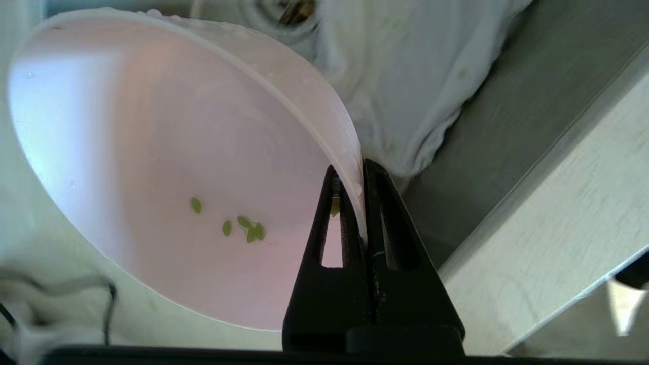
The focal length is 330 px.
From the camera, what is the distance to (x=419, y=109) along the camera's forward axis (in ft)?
1.398

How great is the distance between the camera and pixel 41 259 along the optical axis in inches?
16.35

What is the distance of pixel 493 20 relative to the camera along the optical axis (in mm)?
364

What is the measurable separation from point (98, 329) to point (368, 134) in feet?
1.568

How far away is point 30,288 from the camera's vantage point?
45.0 cm

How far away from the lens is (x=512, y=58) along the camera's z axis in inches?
14.30

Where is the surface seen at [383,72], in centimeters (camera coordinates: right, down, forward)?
(7.3, -14.4, 42.2)

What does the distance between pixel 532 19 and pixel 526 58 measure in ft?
0.151

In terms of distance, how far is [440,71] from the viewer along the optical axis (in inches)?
15.76

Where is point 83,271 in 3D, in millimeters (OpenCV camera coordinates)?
(-307, 111, 410)

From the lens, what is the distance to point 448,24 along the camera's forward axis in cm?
37.9

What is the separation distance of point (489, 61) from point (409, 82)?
93mm

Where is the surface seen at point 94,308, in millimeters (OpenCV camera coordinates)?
(-318, 172, 444)

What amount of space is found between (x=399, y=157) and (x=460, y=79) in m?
0.127

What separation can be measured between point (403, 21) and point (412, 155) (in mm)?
171

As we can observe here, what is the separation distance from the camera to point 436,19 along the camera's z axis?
0.380 m

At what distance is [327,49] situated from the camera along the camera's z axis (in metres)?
0.409

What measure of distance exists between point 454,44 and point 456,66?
0.025m
